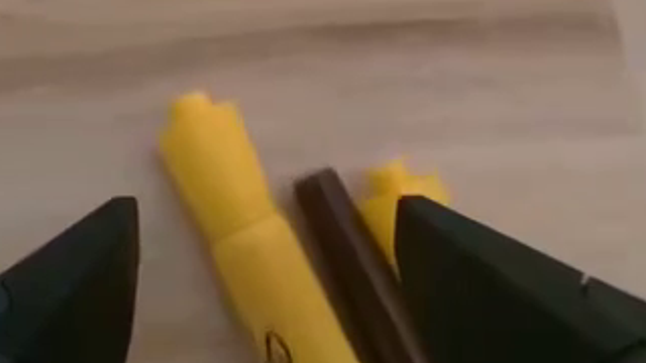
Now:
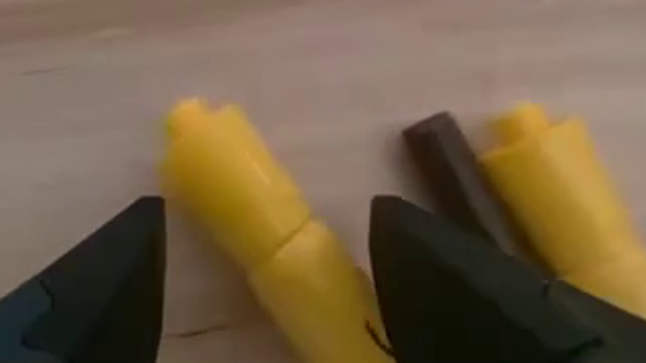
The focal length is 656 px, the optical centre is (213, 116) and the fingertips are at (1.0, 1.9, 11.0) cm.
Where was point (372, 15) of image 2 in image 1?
[271, 80]
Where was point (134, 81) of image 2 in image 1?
[63, 132]
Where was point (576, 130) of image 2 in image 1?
[436, 182]
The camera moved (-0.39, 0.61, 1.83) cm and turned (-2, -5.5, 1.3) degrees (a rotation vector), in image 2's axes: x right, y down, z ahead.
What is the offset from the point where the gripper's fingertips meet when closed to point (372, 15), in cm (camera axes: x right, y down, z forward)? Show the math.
Match in image 1: (271, 80)
Lens distortion: small
Corrected for the turn = (271, 80) rotated by (2, 5.5, -1.3) degrees = (334, 54)
Parallax in y = 54 − 15 = 39 px
Pixels from centre = 54 − 116 = -62 px
Depth = (focal length × move down − pixels from centre × move ahead) ÷ parallax = (656 × 0.61 − (-62) × 1.83) ÷ 39 = (400.16 − (-113.46)) ÷ 39 = 513.62 ÷ 39 = 13.2 cm
Right of the camera = (x − centre x) × depth ÷ focal length = (372 − 213) × 13.2 ÷ 656 = 3.2 cm
Down from the camera = (y − centre y) × depth ÷ focal length = (15 − 116) × 13.2 ÷ 656 = -2.0 cm
Offset = (right, down, depth) − fingertips = (3.2, -2.0, 13.2) − (1.0, 1.9, 11.0) = (2.2, -3.9, 2.2) cm
If I closed now, would that point be between the fingertips? no
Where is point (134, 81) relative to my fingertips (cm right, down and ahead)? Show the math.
Match in image 1: (63, 132)
Lens distortion: small
Corrected for the turn = (63, 132) rotated by (2, 5.5, -1.3) degrees = (128, 112)
Parallax in y = 112 − 81 = 31 px
Pixels from centre = 112 − 116 = -4 px
Depth = (focal length × move down − pixels from centre × move ahead) ÷ parallax = (656 × 0.61 − (-4) × 1.83) ÷ 31 = (400.16 − (-7.32)) ÷ 31 = 407.48 ÷ 31 = 13.1 cm
Right of the camera = (x − centre x) × depth ÷ focal length = (134 − 213) × 13.1 ÷ 656 = -1.6 cm
Down from the camera = (y − centre y) × depth ÷ focal length = (81 − 116) × 13.1 ÷ 656 = -0.7 cm
Offset = (right, down, depth) − fingertips = (-1.6, -0.7, 13.1) − (1.0, 1.9, 11.0) = (-2.6, -2.6, 2.1) cm
If I closed now, would that point be between the fingertips? no
